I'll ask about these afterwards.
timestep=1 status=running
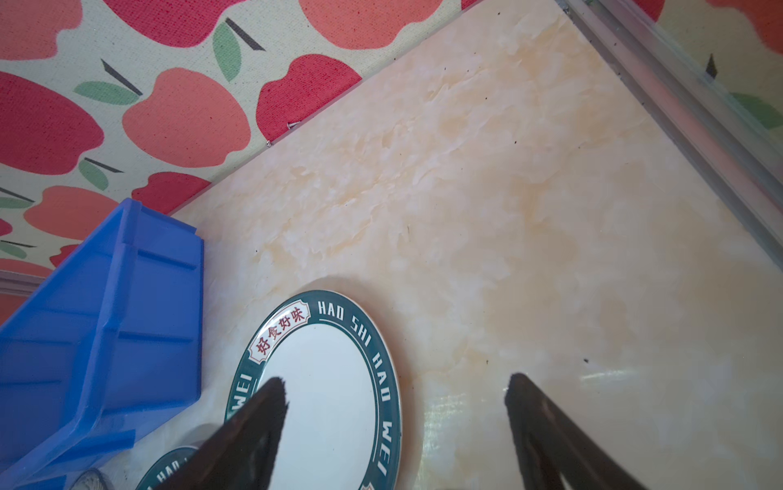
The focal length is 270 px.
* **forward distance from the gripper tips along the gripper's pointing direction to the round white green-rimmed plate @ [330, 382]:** 9.4 centimeters.
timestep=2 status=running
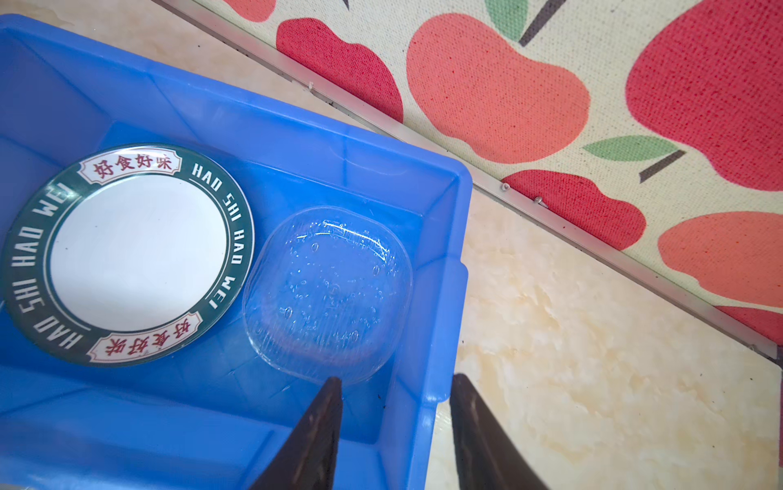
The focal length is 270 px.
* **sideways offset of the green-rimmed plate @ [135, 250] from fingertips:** Left 23.0 centimeters.
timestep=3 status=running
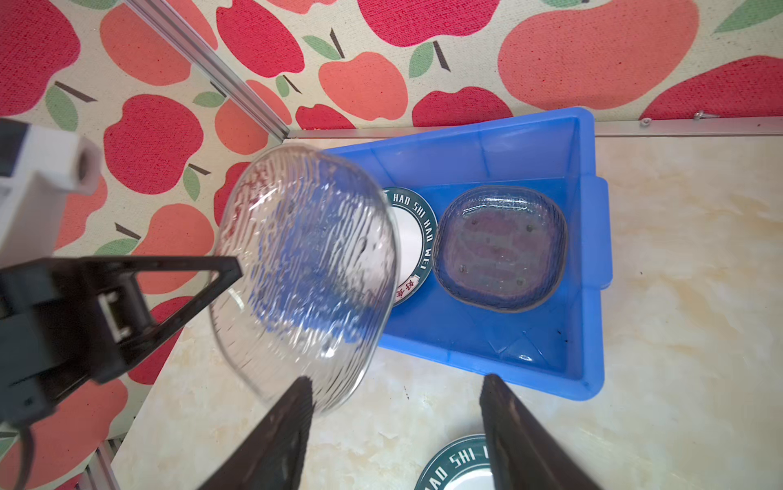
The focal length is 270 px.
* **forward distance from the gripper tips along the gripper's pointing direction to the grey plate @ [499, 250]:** 22.2 centimeters.
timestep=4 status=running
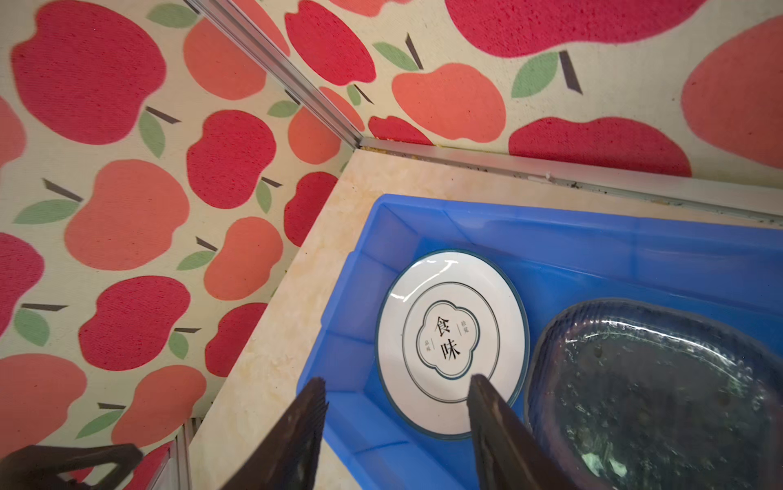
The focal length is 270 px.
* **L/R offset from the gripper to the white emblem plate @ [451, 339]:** Right 6.3 centimeters.
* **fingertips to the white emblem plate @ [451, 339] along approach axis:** 15.5 centimeters.
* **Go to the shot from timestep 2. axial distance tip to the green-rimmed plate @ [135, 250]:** 15.3 centimeters.
